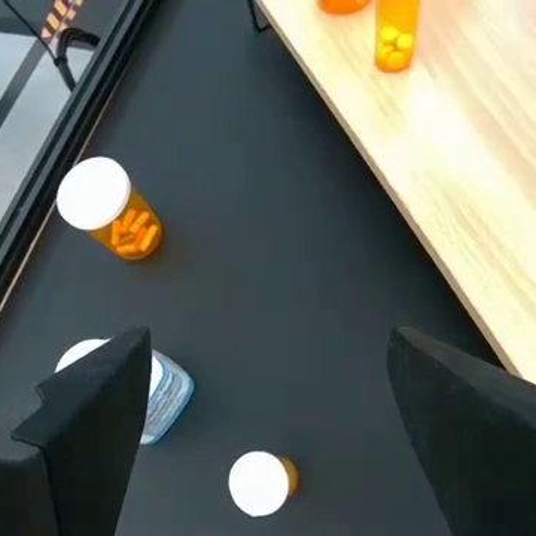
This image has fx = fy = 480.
To be centred horizontally in the shot, must the white bottle @ (168,396) move to the right or to the left?
A) left B) right
-> B
Spatially speaking, is the orange bottle @ (112,212) on the right-hand side of the gripper?
A) No B) Yes
-> A
Toward the white bottle @ (168,396) in the image: is the orange bottle @ (112,212) moved up or down?
A) up B) down
-> B
